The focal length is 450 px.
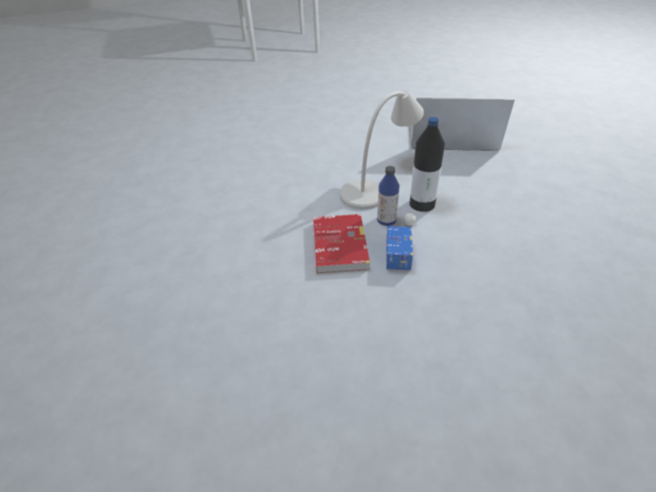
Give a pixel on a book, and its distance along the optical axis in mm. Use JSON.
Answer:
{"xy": [340, 243], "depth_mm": 1338}

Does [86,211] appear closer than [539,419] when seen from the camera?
No

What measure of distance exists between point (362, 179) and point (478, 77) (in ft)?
4.003

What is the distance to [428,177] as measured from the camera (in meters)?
1.396

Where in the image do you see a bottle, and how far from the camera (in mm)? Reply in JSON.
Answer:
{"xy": [388, 198], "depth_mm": 1364}

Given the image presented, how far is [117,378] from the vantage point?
3.456 ft

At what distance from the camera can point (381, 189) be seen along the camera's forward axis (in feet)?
4.450

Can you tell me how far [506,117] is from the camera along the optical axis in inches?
64.92

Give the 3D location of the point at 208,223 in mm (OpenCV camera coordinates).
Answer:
(-397, -75, 1480)

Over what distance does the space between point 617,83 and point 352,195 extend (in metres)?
1.625

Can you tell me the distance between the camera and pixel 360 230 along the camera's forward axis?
138.3cm

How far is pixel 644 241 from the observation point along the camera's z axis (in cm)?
134.4

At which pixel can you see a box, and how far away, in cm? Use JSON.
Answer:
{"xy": [399, 248], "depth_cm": 126.7}

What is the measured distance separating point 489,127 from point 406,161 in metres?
0.336

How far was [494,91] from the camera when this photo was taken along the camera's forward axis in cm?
217.7

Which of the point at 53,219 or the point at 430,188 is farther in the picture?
the point at 53,219

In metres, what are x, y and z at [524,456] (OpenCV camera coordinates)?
(0.392, 0.420, 0.889)

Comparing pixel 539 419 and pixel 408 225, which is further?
pixel 408 225

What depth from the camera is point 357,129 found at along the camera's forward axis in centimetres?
193.6

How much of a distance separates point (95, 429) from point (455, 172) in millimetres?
1373
